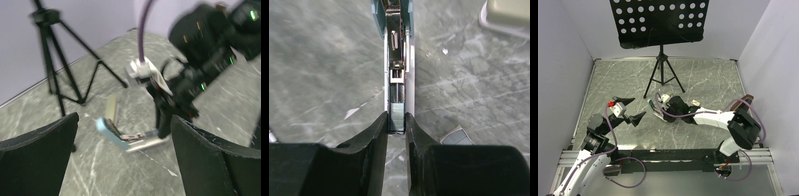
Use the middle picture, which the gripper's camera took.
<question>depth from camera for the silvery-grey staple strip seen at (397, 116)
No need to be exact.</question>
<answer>approximately 141 mm</answer>
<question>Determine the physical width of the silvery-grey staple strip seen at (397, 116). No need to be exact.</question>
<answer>approximately 12 mm</answer>
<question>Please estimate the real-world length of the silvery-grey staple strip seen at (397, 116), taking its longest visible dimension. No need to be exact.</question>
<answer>approximately 24 mm</answer>
